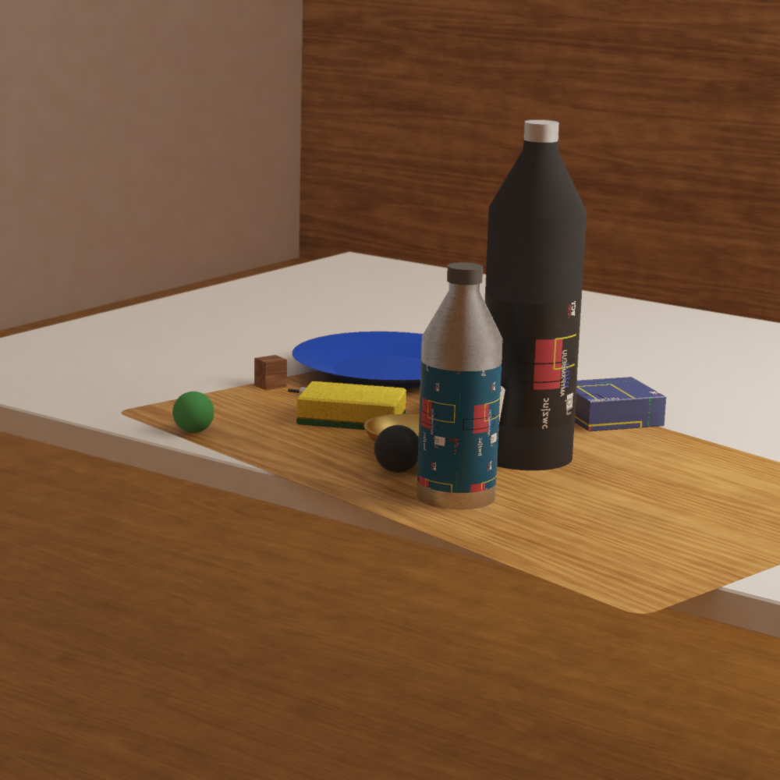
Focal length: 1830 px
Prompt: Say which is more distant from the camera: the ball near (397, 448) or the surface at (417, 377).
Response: surface at (417, 377)

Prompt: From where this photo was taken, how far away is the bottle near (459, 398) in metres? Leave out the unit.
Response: 1.53

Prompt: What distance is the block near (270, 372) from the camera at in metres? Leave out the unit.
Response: 1.90

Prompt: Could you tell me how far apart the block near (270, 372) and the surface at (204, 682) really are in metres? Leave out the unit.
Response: 0.96

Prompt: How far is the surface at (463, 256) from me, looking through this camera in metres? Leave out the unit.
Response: 5.46

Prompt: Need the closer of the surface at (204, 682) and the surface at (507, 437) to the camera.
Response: surface at (507, 437)

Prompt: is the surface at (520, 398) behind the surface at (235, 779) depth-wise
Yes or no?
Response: No

